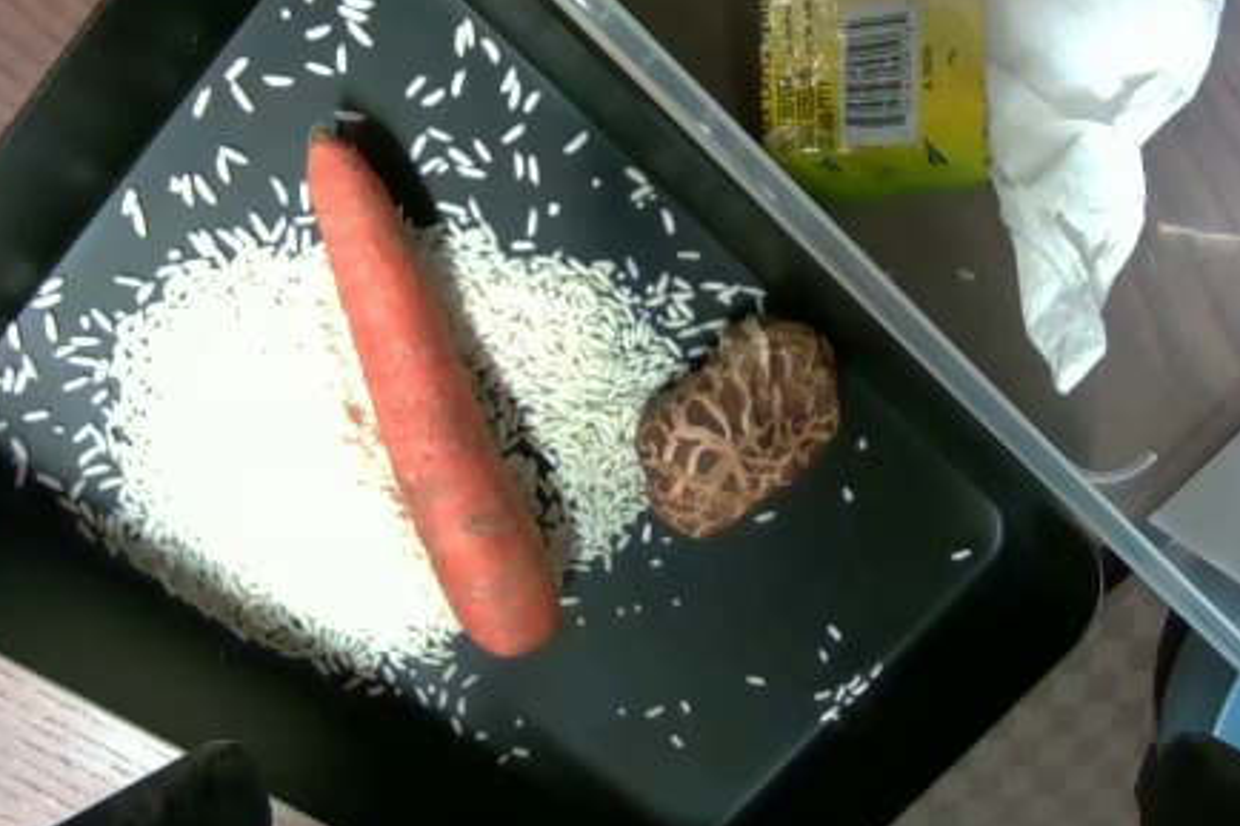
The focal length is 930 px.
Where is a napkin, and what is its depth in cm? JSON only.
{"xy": [1087, 87], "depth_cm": 22.6}
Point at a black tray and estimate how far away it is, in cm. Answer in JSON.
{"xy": [932, 601], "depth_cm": 29.5}
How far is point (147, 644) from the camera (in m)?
0.240
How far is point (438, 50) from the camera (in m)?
0.218
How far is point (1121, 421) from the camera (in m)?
0.286
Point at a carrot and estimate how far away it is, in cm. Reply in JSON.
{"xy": [430, 398], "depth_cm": 22.2}
